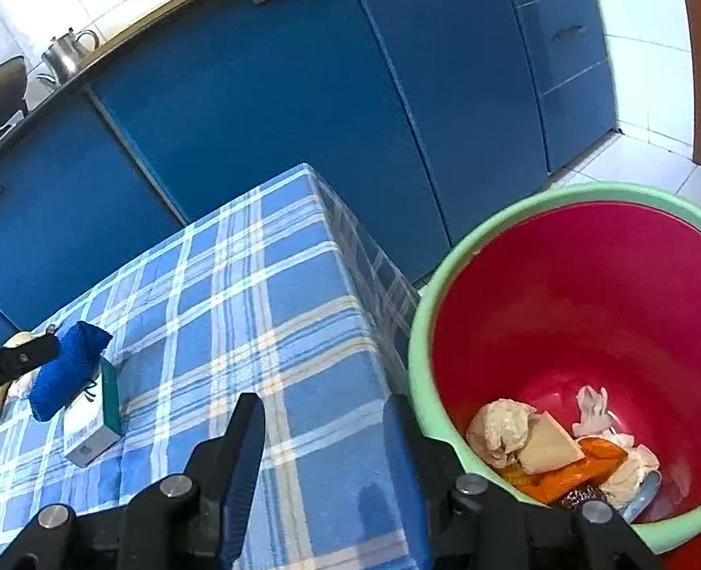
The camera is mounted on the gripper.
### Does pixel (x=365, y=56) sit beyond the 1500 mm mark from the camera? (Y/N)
N

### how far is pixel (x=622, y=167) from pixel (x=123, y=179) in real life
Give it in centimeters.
approximately 125.7 cm

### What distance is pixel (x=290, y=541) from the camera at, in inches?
approximately 6.5 in

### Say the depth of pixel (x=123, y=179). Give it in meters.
approximately 0.594 m

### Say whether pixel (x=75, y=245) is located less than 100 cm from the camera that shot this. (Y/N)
Y

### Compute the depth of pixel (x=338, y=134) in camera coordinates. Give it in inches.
approximately 28.8 in

